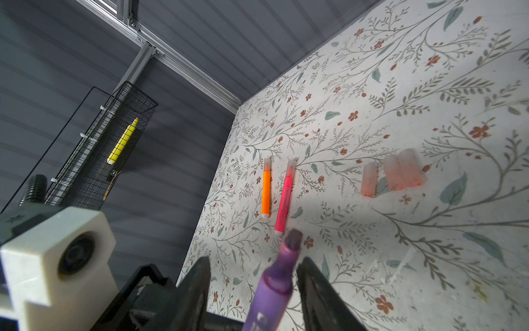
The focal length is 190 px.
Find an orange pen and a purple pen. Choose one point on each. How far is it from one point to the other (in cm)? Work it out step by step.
Orange pen: at (266, 190), depth ≈ 38.7 cm
Purple pen: at (279, 282), depth ≈ 8.0 cm
Gap in the image plane ≈ 1.5 cm
Depth gap = 38.7 − 8.0 = 30.7 cm
Distance = √(gap in the image plane² + depth gap²) = √(1.5² + 30.7²) = 30.7 cm
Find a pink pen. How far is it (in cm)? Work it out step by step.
Pixel: (284, 197)
Edge pixels: (278, 232), (293, 159)
Size in pixels = √((293 − 278)² + (232 − 159)²) = 75 px
Physical size ≈ 13.0 cm
Depth = focal length × physical size / size in pixels = 190 × 13.0 / 75 = 32.9 cm
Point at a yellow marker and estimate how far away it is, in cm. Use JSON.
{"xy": [123, 140], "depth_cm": 44.9}
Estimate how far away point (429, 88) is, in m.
0.228
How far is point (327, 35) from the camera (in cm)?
48.5
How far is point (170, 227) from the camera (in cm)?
62.4
